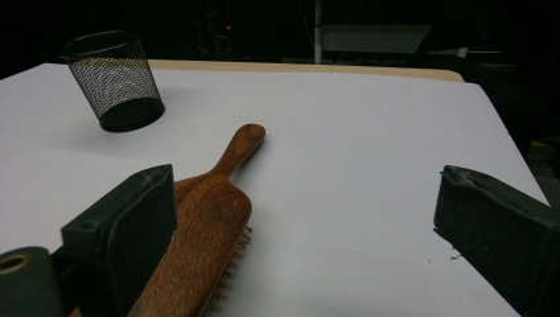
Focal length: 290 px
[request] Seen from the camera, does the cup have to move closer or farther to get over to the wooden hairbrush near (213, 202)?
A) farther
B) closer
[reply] B) closer
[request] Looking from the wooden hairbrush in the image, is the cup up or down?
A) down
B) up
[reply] B) up
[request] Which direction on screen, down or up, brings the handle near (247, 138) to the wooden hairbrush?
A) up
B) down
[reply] B) down
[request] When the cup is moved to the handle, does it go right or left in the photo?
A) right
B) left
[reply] A) right
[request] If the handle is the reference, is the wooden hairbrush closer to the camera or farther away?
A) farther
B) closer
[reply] B) closer
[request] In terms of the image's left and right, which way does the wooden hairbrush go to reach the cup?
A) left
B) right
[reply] A) left
